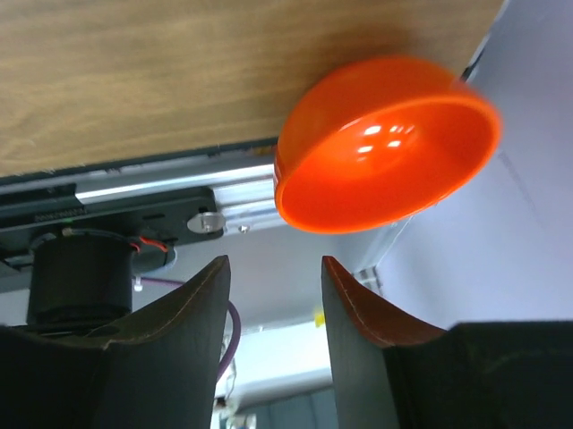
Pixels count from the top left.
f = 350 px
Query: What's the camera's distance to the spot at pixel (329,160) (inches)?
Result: 8.6
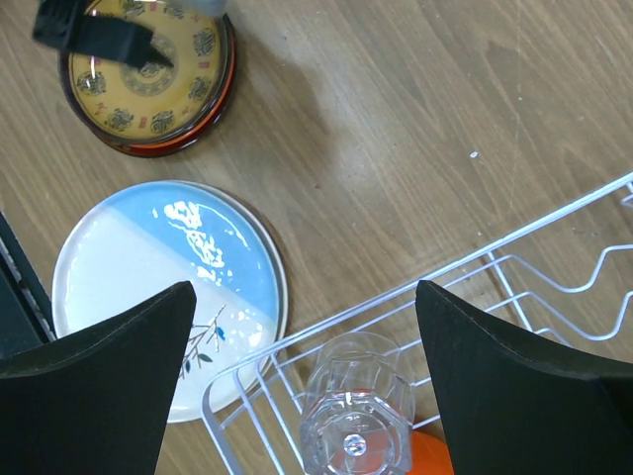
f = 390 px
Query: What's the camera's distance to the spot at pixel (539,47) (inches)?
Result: 12.2
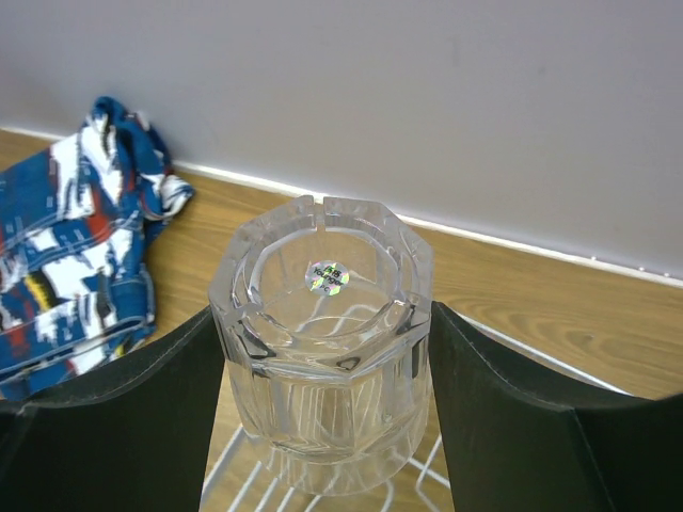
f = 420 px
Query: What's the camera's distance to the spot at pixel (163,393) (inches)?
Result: 3.7
